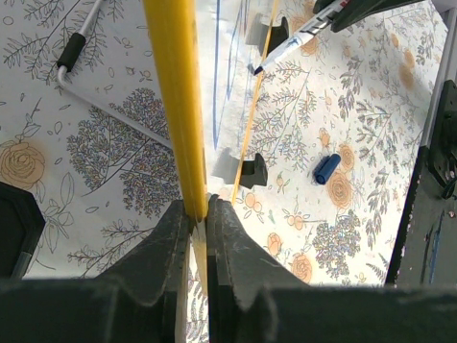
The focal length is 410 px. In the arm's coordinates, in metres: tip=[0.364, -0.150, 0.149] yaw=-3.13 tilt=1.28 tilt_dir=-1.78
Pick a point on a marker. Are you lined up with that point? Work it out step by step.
Marker: at (322, 19)
Going straight down, the gripper lands at: (77, 248)
Offset right in the picture ≈ 0.097 m
Offset up in the picture ≈ 0.133 m
Picture right, in the arm's axes = (cos(yaw), sin(yaw)) = (cos(-3.13), sin(-3.13)) = (-1.000, -0.012)
Picture up, in the arm's axes = (-sin(yaw), cos(yaw)) = (0.012, -1.000)
Move = offset right × picture right + offset up × picture up = 0.097 × (-1.000, -0.012) + 0.133 × (0.012, -1.000) = (-0.095, -0.134) m
Target = tip + move = (0.364, -0.150) + (-0.095, -0.134) = (0.269, -0.284) m
Length of the move = √((-0.095)² + (-0.134)²) = 0.164 m
Lined up (within 0.02 m)? 0.164 ≥ 0.02, so no
